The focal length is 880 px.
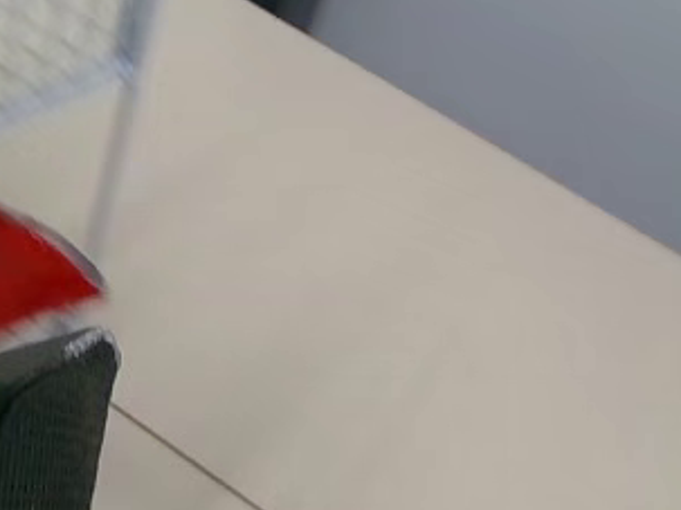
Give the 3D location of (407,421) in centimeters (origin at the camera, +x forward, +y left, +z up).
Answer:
(40.7, -3.1, -7.7)

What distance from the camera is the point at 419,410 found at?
414 millimetres

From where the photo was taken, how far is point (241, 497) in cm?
35.0

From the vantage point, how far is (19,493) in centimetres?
7.3

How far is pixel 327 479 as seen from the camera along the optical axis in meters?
0.369

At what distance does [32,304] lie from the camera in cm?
29.4

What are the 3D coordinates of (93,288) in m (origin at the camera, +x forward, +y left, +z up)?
(0.314, 0.088, -0.012)

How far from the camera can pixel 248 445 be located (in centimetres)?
36.9

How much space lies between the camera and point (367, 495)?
0.370 meters

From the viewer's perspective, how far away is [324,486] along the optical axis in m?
0.366

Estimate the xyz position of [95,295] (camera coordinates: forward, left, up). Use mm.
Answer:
(315, 88, -15)

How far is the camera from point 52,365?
8.3 cm
